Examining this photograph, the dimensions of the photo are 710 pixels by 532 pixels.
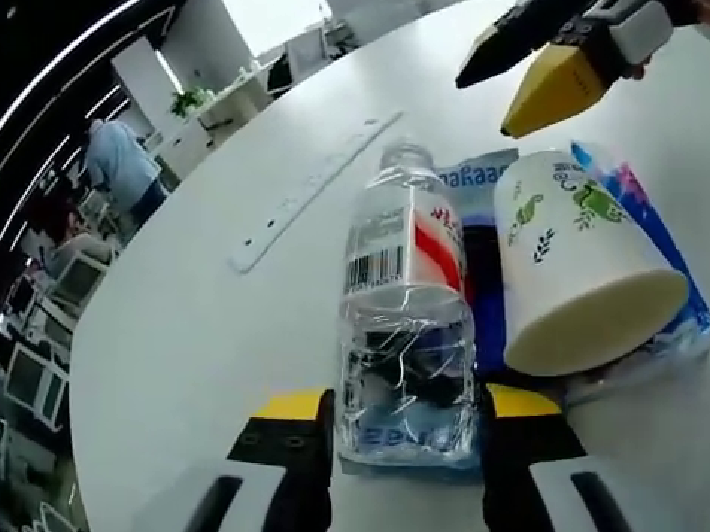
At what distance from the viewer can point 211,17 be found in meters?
3.035

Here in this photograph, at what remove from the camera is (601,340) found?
8.4cm

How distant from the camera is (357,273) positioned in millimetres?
129

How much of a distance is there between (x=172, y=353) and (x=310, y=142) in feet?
1.139

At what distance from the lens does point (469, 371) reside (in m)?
0.120

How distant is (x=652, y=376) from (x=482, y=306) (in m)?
0.104

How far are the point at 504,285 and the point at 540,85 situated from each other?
0.080 m

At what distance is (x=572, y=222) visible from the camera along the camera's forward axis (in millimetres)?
82

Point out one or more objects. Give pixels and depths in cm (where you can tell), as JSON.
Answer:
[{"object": "paper cup", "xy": [577, 271], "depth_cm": 7.2}, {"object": "long white power strip", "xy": [313, 175], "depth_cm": 37.1}, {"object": "clear plastic water bottle", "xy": [406, 301]}, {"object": "white round table", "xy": [202, 353], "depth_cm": 26.3}, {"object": "blue printed tissue pack", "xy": [695, 313]}]

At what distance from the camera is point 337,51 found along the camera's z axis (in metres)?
2.198

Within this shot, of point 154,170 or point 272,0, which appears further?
point 272,0

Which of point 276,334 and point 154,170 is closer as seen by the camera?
point 276,334

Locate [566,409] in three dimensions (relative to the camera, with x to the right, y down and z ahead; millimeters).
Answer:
(98, 70, 115)

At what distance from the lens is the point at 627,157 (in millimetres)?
178

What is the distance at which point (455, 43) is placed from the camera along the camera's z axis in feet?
1.786

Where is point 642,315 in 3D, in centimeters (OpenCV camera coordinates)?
(9.4, 1.8, 7.1)

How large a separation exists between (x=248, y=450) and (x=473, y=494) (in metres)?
0.108

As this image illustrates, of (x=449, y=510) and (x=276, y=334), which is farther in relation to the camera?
(x=276, y=334)
